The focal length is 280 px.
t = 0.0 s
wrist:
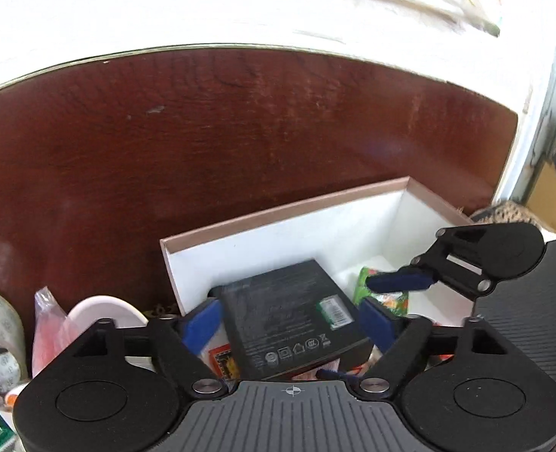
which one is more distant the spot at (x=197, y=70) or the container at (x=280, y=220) the container at (x=280, y=220)
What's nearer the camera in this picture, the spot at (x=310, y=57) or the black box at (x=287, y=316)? the spot at (x=310, y=57)
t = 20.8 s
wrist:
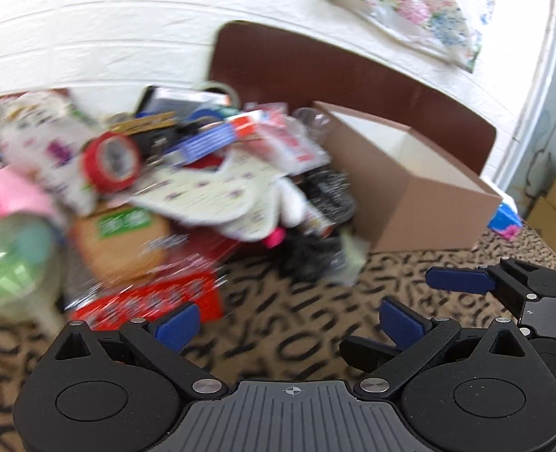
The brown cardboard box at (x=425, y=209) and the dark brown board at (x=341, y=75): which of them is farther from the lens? the dark brown board
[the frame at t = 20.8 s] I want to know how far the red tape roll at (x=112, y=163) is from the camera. 194 mm
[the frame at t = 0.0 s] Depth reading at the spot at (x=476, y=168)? 405 mm
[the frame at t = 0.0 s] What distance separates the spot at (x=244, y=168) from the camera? 207 mm
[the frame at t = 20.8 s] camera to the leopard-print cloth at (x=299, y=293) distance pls 279 mm
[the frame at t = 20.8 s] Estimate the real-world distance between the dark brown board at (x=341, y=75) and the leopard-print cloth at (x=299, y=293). 452 mm
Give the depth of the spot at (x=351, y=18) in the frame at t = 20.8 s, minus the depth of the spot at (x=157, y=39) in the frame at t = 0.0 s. 316 mm
